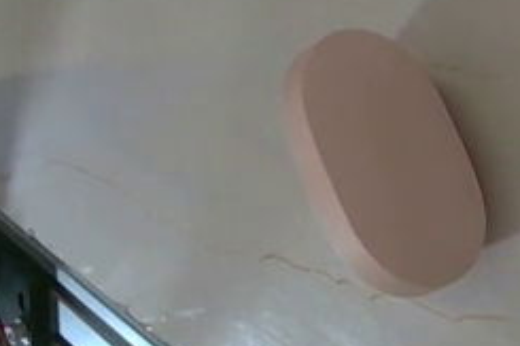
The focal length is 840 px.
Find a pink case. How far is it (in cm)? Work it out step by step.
Location: (383, 158)
Opposite edges: (326, 39), (438, 286)
Span in the image = √((438 - 326)² + (286 - 39)²) = 271 px
True span ≈ 6.0 cm
Distance = focal length × true span / span in the image = 840 × 6.0 / 271 = 18.6 cm
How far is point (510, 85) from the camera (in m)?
0.19
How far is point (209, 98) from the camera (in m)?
0.28
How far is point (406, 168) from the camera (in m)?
0.18
